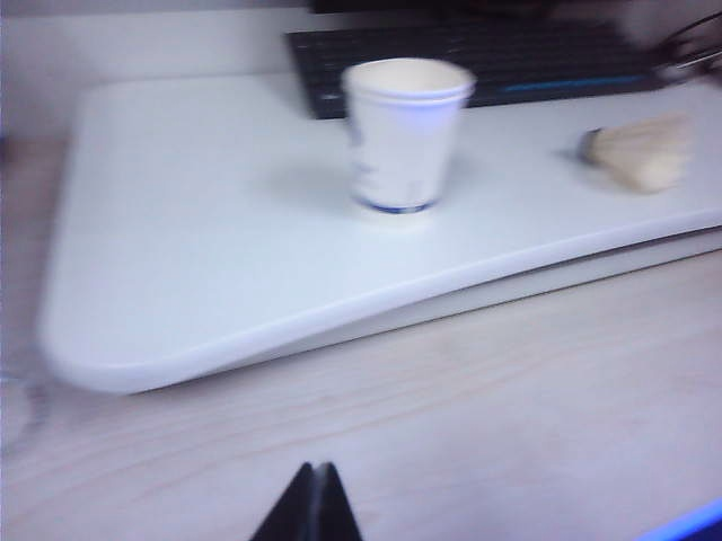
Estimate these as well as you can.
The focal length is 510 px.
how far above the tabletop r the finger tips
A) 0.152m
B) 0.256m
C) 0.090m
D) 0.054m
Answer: C
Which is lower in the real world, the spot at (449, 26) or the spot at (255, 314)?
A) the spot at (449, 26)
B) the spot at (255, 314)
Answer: B
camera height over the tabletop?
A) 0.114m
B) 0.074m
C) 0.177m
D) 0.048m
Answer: C
